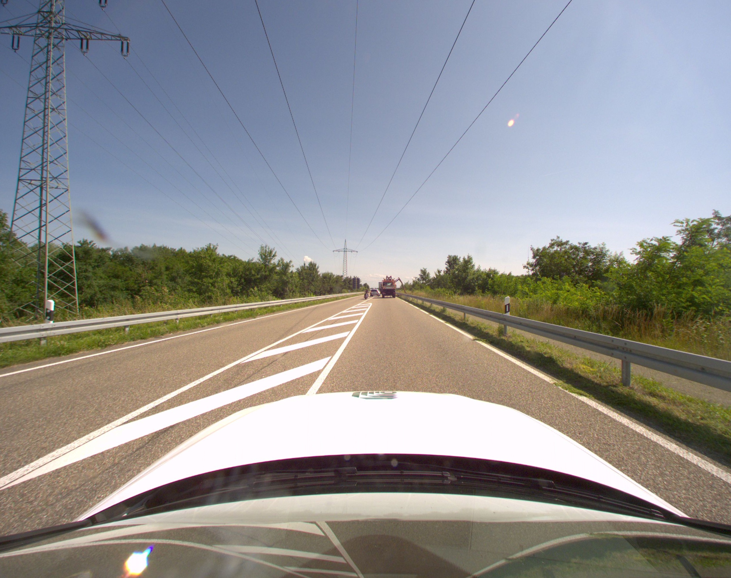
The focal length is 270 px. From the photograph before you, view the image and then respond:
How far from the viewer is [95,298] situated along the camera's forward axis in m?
38.6

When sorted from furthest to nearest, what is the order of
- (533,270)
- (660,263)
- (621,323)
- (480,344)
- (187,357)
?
1. (533,270)
2. (660,263)
3. (621,323)
4. (480,344)
5. (187,357)

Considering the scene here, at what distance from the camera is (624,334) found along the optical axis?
304 inches

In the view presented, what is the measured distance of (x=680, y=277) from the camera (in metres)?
8.70

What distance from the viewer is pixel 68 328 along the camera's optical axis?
22.8 ft

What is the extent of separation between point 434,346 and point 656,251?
881cm

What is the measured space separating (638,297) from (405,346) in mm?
7444

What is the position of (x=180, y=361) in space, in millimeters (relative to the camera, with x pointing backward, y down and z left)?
(-5929, 1580, 4111)

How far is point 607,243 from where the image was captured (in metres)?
21.7

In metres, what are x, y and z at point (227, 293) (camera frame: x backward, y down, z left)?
(-23.14, 0.49, 12.08)

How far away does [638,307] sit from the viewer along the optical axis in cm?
856

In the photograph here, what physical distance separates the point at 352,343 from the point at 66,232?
115 ft

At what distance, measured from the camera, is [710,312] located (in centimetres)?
779

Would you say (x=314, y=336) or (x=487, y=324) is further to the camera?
(x=487, y=324)

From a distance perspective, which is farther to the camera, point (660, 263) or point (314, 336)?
point (660, 263)

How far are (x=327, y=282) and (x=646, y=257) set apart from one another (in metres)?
62.5

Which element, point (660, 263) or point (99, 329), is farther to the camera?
point (660, 263)

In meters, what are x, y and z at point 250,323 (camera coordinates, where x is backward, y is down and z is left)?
(-12.35, 1.62, 5.40)

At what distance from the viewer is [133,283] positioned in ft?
190

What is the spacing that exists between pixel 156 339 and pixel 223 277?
1615 cm

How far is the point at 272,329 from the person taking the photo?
10.6m

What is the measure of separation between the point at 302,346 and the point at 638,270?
466 inches

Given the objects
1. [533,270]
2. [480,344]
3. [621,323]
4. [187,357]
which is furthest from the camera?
[533,270]
